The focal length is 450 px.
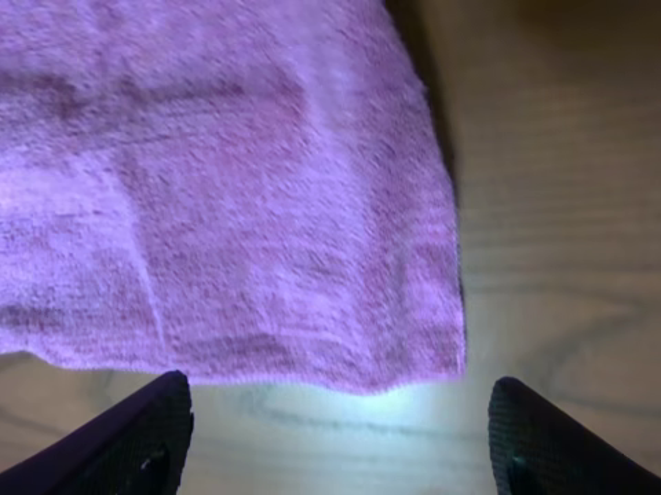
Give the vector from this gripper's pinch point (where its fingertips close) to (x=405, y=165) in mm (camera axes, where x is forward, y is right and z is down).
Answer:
(77, 28, -66)

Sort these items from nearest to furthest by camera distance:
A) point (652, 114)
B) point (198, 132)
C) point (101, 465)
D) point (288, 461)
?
point (101, 465)
point (652, 114)
point (198, 132)
point (288, 461)

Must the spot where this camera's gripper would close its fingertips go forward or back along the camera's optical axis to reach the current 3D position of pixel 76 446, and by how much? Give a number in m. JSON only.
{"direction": "back", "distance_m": 0.027}

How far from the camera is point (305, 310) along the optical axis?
202mm

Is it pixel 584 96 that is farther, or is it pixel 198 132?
pixel 198 132

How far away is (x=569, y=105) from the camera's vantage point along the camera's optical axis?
157mm

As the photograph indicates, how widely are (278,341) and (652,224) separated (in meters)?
0.164

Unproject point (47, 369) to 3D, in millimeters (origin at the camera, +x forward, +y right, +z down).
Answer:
(260, -164, 71)

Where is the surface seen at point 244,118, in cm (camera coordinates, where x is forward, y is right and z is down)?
(18.3, -3.5, -5.3)

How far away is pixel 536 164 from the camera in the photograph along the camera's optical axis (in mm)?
166

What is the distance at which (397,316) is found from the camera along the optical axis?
18.8 centimetres

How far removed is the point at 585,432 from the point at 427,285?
11.8 centimetres

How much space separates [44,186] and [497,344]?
8.80 inches

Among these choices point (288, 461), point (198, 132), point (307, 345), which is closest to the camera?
point (198, 132)

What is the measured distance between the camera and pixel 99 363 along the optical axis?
0.237 meters

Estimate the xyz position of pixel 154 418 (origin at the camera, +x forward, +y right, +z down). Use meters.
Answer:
(0.081, -0.032, 0.031)

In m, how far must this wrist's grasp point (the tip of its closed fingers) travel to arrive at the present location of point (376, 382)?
0.110

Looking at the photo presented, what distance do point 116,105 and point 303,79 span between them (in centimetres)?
8.5

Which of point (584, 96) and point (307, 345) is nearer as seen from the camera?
point (584, 96)

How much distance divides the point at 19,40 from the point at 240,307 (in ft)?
0.495

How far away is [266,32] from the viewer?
17.0 cm

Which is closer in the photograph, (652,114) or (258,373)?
(652,114)

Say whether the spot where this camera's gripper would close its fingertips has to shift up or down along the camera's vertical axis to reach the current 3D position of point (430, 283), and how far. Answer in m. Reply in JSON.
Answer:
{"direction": "up", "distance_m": 0.019}

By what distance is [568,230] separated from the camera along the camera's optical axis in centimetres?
17.2

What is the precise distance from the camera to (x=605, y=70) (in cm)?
15.1

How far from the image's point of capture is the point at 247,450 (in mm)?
248

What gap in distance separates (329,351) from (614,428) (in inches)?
5.19
